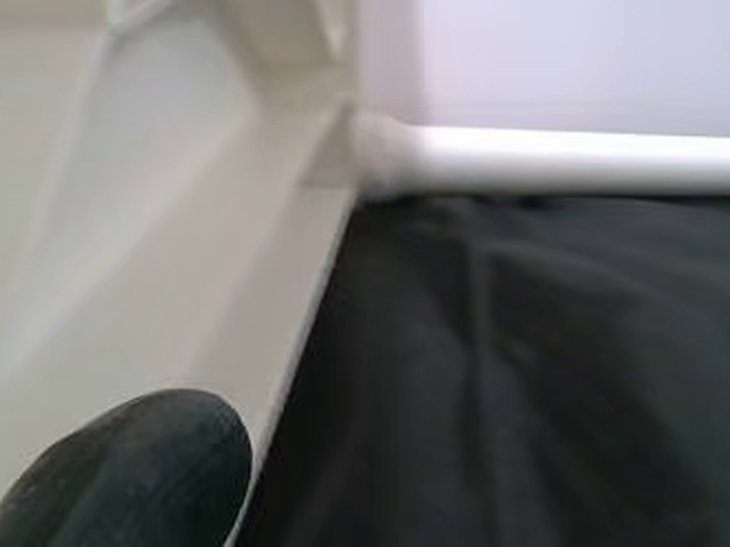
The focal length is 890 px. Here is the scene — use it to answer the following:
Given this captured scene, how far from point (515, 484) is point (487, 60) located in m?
0.356

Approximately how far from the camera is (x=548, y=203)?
478mm

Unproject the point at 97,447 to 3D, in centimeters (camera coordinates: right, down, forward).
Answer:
(-2.3, 1.5, 7.8)

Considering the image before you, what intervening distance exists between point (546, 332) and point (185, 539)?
24.4 cm

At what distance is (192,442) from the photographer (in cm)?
8.7

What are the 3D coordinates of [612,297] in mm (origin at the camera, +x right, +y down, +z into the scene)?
(96, 9, 341)

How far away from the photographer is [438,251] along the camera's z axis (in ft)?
1.306

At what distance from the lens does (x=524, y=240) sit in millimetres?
415

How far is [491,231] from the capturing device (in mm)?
428

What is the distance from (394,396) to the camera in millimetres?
283

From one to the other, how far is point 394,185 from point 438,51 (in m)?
0.107

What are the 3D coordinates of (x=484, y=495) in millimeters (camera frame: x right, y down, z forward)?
(32, 60, 234)

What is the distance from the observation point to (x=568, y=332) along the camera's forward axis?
12.30 inches

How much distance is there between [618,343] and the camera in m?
0.304

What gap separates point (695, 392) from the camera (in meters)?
0.272
